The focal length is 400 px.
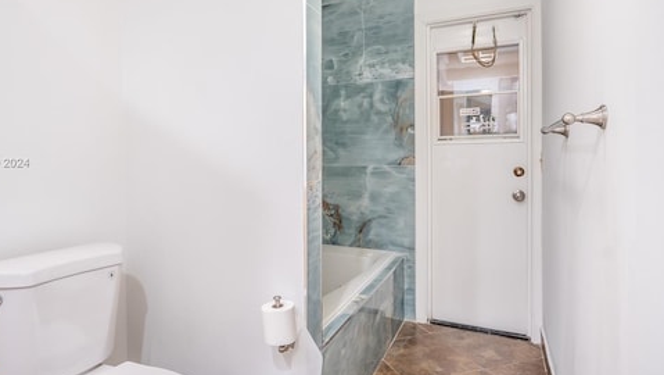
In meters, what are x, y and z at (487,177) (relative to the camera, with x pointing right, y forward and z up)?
(0.96, 2.59, 0.07)

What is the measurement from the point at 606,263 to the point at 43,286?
4.89 feet

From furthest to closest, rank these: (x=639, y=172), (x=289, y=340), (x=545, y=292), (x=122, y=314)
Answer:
(x=545, y=292) → (x=122, y=314) → (x=289, y=340) → (x=639, y=172)

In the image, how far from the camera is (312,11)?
1340 mm

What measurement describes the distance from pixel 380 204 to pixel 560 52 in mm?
1437

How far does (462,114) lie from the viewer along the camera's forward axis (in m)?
2.64

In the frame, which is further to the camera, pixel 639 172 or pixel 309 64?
pixel 309 64

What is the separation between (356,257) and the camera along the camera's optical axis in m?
2.70

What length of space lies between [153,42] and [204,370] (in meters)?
1.30

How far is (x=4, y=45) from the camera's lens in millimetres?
1189

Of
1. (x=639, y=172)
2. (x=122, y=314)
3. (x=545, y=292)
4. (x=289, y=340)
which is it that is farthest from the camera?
(x=545, y=292)

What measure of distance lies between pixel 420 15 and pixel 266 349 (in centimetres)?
221

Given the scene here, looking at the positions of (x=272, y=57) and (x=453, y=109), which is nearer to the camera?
(x=272, y=57)

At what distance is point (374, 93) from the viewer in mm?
2728

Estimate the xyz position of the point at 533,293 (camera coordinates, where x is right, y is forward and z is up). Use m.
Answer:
(1.17, 2.52, -0.62)

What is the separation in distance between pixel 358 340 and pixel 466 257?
45.0 inches

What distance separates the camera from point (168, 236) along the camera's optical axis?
61.7 inches

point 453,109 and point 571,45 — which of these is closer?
point 571,45

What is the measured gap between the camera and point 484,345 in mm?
2487

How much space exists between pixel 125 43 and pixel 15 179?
686 millimetres

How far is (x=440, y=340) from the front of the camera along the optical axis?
2521mm

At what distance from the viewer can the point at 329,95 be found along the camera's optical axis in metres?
2.85

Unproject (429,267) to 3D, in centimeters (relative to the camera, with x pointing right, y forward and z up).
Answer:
(63, 273, -52)
